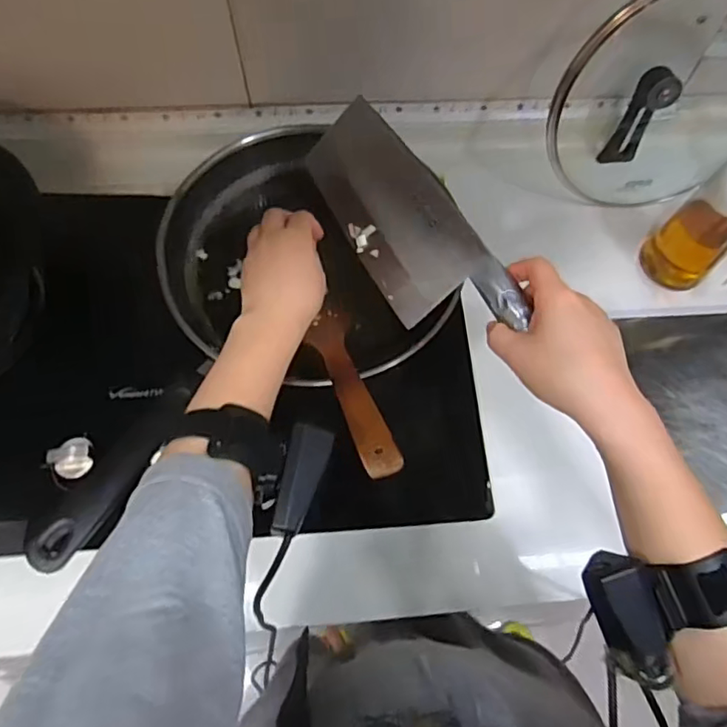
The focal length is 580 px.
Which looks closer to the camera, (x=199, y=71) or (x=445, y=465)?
(x=445, y=465)

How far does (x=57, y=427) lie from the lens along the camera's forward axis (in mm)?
784

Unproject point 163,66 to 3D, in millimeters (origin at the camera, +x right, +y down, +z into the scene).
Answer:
(-332, -499, 913)

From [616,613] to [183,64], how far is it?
96.9 centimetres

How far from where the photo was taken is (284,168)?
658 millimetres

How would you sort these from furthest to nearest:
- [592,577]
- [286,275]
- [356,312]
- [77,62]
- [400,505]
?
[77,62], [356,312], [400,505], [286,275], [592,577]

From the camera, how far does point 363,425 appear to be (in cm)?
46.1

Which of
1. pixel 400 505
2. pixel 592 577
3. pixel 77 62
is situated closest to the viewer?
pixel 592 577

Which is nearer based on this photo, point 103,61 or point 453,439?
point 453,439

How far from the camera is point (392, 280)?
1.637 ft

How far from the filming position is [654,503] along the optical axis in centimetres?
35.5

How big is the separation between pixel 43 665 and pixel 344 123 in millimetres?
451

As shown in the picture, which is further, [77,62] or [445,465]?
[77,62]

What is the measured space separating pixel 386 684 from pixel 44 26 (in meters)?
0.973

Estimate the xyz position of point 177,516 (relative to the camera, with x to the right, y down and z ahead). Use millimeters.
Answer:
(-97, 77, 325)

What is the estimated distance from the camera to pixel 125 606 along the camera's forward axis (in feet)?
0.962

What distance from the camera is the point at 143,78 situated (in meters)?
0.919

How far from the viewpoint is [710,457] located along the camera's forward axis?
0.639 m

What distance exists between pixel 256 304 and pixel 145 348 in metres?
0.449

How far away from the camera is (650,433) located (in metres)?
0.358

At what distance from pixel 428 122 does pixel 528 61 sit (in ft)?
0.507

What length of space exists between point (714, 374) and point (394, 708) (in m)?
0.508

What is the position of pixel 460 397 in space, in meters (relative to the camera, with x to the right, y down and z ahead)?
(0.108, 0.031, 0.636)
